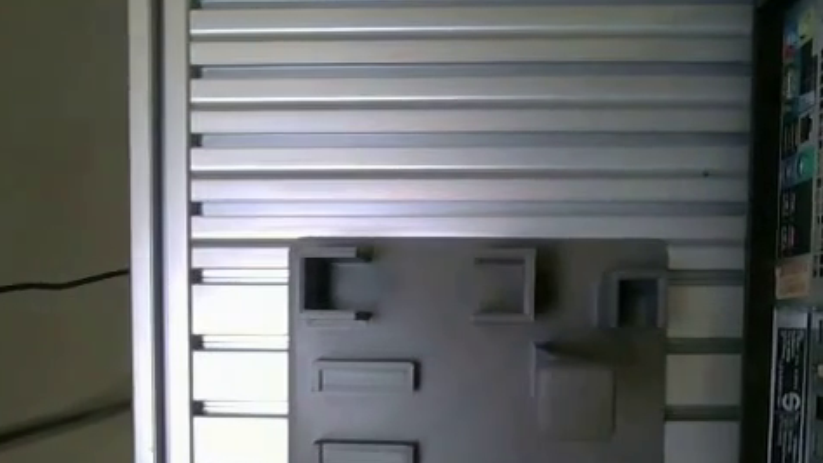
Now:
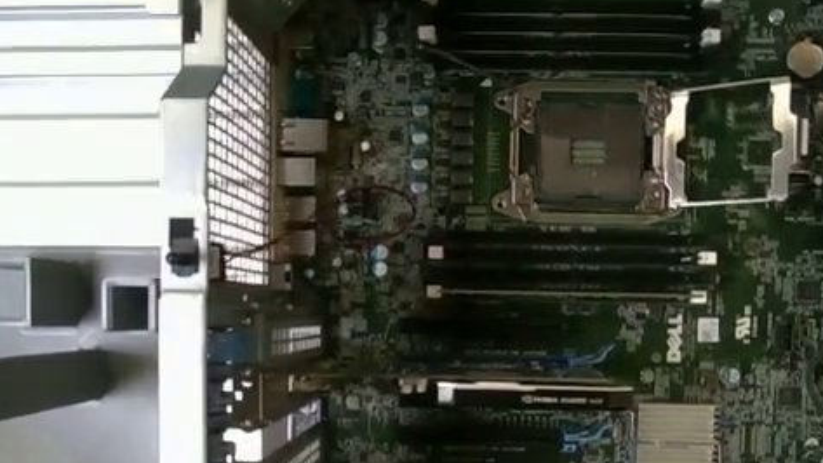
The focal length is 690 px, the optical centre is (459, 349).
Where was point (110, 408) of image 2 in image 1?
hidden
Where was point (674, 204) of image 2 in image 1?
out of view
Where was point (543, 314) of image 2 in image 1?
out of view
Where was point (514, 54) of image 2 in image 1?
out of view
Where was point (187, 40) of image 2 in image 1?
out of view
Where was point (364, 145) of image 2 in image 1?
out of view
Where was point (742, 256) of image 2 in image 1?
out of view
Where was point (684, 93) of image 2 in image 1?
out of view
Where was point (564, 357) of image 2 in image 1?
out of view
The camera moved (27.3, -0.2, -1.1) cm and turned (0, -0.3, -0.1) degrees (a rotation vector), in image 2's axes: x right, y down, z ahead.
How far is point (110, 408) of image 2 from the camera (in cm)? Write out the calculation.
Match in image 1: hidden, so can't triangulate
Depth by eye ≈ 40.9 cm
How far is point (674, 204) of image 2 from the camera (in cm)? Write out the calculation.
Match in image 1: out of view, so can't triangulate
Depth by eye ≈ 36.4 cm
